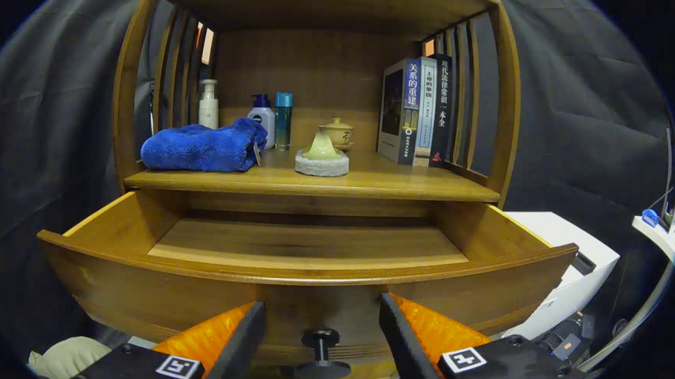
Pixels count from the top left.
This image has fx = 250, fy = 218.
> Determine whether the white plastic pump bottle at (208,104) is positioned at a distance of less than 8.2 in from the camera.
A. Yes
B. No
B. No
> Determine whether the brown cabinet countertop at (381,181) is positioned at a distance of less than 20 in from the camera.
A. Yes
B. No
A. Yes
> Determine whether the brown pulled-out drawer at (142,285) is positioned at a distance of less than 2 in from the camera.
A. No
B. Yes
A. No
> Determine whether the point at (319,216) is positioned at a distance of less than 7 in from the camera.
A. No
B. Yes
A. No
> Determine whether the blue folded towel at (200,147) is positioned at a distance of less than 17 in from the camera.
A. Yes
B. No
A. Yes
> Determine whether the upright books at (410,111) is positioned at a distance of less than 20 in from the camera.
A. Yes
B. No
A. Yes
